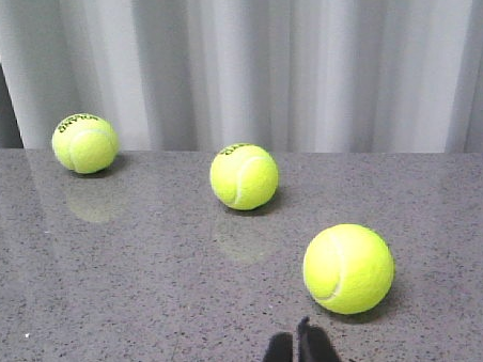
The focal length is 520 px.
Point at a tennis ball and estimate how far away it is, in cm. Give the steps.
Pixel: (348, 265)
Endpoints: (302, 269), (393, 269)
Size in the image = 393 - 302 = 91 px
Physical size ≈ 6.6 cm
Distance = focal length · physical size / size in the image = 520 · 6.6 / 91 = 37.7 cm
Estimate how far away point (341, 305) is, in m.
0.372
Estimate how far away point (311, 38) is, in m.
0.627
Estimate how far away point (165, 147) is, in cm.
69.3
